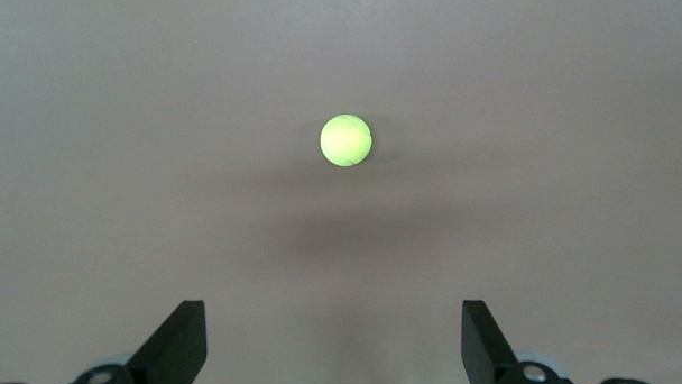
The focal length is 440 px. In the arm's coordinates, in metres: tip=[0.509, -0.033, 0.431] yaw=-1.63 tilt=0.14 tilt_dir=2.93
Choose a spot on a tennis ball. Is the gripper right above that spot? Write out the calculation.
Tennis ball: pixel (344, 140)
Going straight down, the gripper lands at: (360, 122)
Gap right in the picture ~ -0.020 m
Gap up in the picture ~ -0.019 m
Picture right, in the arm's axes = (cos(yaw), sin(yaw)) = (cos(-1.63), sin(-1.63)) = (-0.059, -0.998)
Picture up, in the arm's axes = (-sin(yaw), cos(yaw)) = (0.998, -0.059)
Move = gap right * picture right + gap up * picture up = -0.020 * (-0.059, -0.998) + (-0.019) * (0.998, -0.059) = (-0.018, 0.021) m
Target = tip + move = (0.509, -0.033) + (-0.018, 0.021) = (0.491, -0.012) m
Distance to move = sqrt((-0.018)**2 + 0.021**2) = 0.028 m
Lined up (within 0.02 m)? 0.028 >= 0.02, so no
